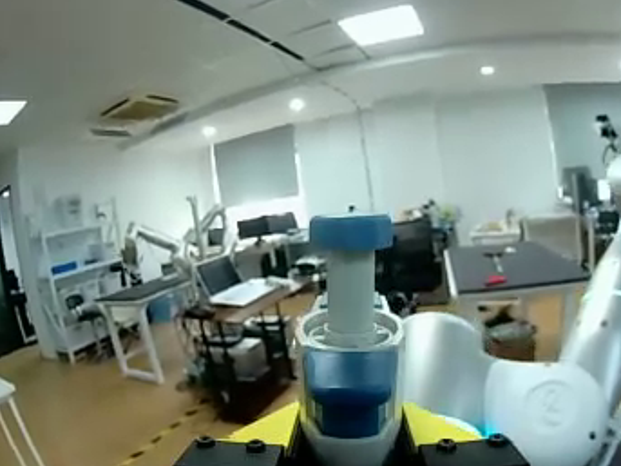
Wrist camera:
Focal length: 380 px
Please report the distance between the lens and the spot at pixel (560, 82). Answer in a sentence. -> The distance from the camera to the spot at pixel (560, 82) is 4.140 m.
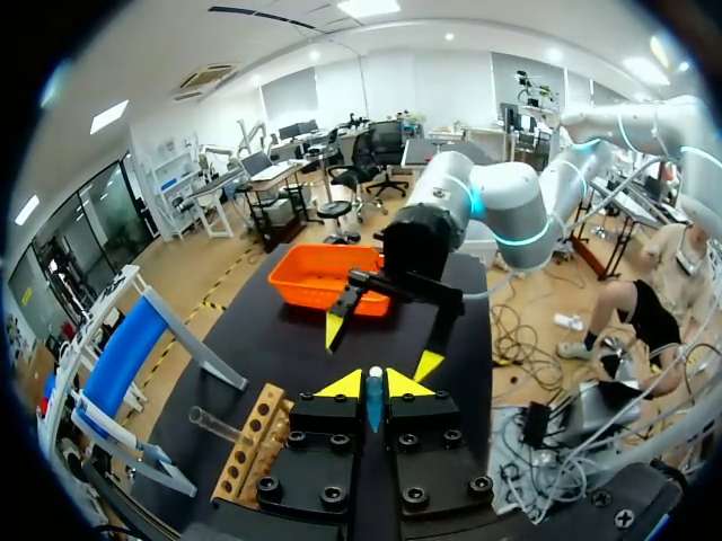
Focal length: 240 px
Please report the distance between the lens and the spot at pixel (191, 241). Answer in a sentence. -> The distance from the camera to the spot at pixel (191, 241) is 2.993 m.
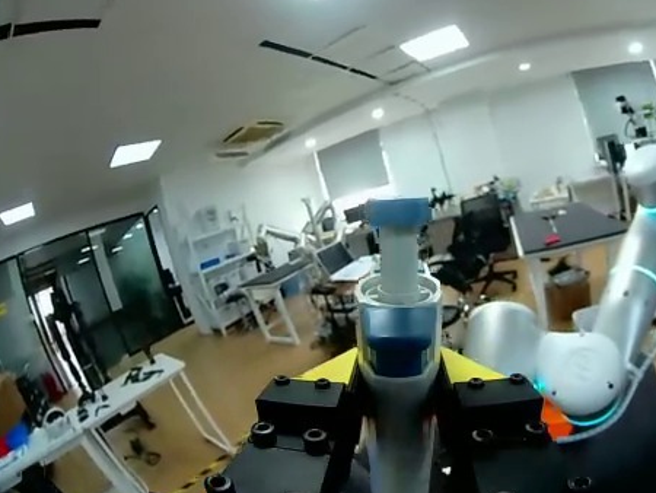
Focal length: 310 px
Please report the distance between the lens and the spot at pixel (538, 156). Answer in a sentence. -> The distance from the camera to the spot at pixel (538, 156) is 3.947 m.
